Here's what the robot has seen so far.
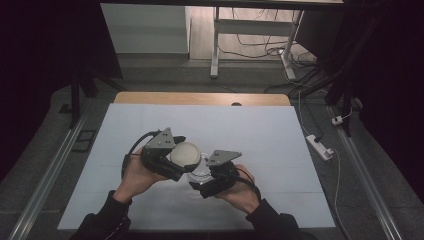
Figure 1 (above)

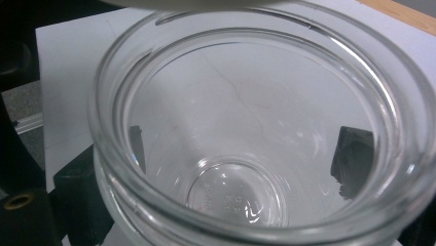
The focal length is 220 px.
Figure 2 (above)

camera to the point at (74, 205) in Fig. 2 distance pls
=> 0.06 meters
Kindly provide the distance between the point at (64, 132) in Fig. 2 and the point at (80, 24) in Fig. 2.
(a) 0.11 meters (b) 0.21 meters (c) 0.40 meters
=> b
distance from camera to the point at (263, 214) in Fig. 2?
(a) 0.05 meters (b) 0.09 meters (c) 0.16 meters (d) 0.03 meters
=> c
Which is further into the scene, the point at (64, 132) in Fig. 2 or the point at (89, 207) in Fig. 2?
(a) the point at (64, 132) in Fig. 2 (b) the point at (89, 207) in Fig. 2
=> a
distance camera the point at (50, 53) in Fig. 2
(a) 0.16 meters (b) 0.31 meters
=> b
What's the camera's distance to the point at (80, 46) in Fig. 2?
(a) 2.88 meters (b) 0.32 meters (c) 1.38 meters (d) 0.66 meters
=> b
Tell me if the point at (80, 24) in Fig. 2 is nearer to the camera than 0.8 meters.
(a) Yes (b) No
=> a
